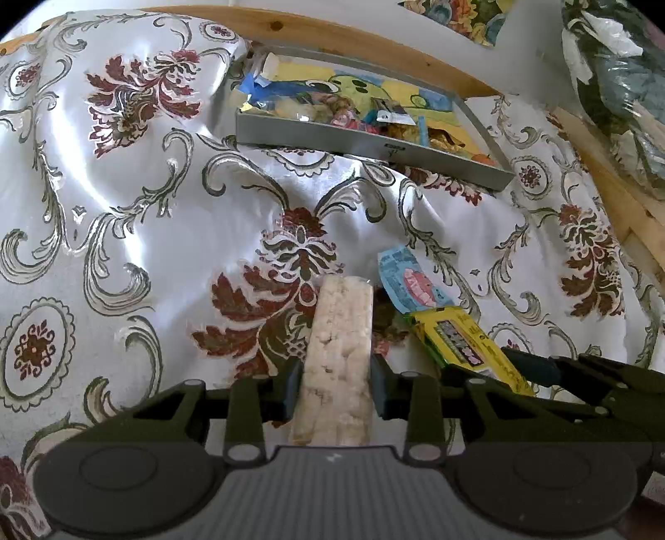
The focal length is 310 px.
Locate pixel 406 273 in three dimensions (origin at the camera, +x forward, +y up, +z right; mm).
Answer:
(274, 14, 64)

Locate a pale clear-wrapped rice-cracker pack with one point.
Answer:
[338,357]

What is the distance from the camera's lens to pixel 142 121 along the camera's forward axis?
0.211 m

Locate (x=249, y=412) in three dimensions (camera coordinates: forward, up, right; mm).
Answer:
(78, -34, -24)

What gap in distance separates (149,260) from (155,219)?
0.039 m

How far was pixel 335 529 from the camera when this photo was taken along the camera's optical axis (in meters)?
0.039

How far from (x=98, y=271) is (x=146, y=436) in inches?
6.90

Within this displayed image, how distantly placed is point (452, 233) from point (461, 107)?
0.324 metres

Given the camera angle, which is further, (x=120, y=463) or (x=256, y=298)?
(x=256, y=298)

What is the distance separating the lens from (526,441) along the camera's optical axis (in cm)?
5.6

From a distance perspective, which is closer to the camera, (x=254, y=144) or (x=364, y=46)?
(x=254, y=144)

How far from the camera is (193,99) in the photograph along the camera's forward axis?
26.3cm

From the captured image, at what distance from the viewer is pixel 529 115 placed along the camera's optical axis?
1.297ft

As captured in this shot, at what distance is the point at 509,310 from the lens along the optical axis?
294 millimetres

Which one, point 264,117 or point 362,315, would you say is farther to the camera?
point 264,117

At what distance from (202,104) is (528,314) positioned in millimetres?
426

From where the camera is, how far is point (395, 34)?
446mm

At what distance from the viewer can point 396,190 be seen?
26.1 centimetres
